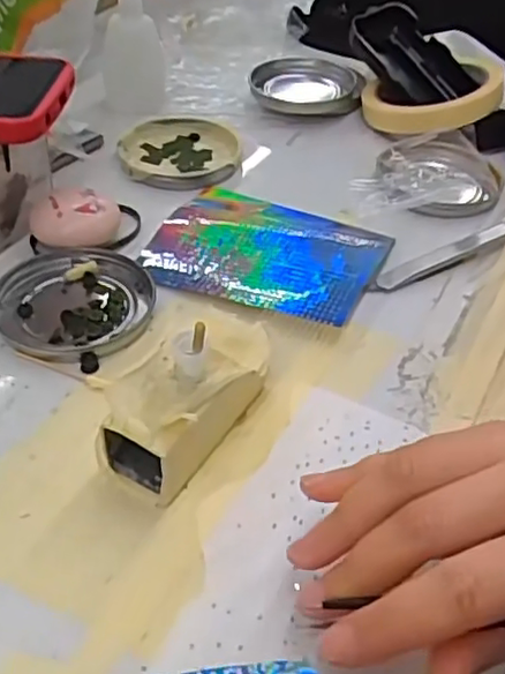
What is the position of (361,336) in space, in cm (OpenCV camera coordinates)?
(5.4, 0.0, 35.3)

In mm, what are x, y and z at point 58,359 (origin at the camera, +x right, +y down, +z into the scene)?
(-90, 10, 330)

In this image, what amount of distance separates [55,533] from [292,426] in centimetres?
10.7

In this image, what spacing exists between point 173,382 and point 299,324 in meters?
0.09

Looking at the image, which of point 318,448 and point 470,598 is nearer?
point 470,598

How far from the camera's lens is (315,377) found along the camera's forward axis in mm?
329

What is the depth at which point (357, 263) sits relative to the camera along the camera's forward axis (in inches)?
15.04

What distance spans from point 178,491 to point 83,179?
275 mm

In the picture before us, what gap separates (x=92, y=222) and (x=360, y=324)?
0.506 ft

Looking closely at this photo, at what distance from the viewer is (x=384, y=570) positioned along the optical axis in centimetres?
22.0

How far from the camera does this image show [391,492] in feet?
0.75

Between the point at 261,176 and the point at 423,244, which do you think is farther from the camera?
the point at 261,176

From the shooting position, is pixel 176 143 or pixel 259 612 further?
pixel 176 143

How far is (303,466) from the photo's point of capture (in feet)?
0.96

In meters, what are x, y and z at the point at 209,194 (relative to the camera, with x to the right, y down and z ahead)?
(-0.027, -0.089, 0.447)

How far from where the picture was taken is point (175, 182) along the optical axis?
0.45 meters

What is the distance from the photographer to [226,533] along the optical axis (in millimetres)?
267

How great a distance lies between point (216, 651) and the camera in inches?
9.22

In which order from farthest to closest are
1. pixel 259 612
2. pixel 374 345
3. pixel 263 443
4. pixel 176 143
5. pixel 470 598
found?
pixel 176 143, pixel 374 345, pixel 263 443, pixel 259 612, pixel 470 598

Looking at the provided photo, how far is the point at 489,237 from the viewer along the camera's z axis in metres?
0.42

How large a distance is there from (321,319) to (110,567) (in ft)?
0.52

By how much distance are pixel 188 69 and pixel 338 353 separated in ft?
1.14

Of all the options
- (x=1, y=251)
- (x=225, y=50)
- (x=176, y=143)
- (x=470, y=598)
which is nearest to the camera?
(x=470, y=598)
